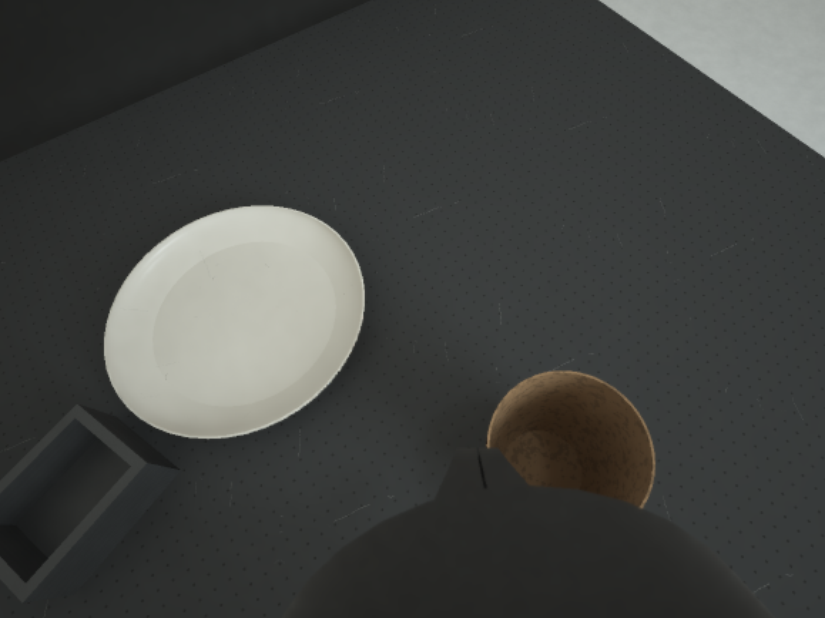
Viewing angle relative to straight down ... 28°
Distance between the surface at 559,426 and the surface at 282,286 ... 21 cm
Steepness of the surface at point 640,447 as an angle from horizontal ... 89°
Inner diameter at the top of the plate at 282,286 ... 17 cm
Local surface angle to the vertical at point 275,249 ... 89°
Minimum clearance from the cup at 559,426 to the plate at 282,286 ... 10 cm
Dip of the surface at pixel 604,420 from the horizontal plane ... 85°
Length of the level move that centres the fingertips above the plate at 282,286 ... 19 cm
